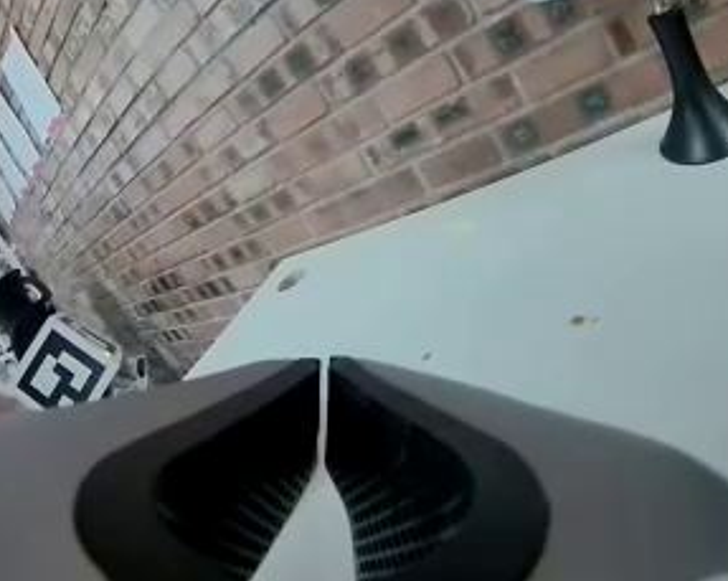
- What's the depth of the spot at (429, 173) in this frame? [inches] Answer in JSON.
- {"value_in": 21.2}
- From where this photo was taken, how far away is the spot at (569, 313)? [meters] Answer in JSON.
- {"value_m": 0.284}
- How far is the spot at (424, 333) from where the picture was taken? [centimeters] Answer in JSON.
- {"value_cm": 36.8}
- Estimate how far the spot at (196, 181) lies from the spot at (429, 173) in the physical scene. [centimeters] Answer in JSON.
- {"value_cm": 48.5}
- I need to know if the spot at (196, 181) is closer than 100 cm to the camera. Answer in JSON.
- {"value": true}
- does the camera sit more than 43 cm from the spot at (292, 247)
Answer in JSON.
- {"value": true}
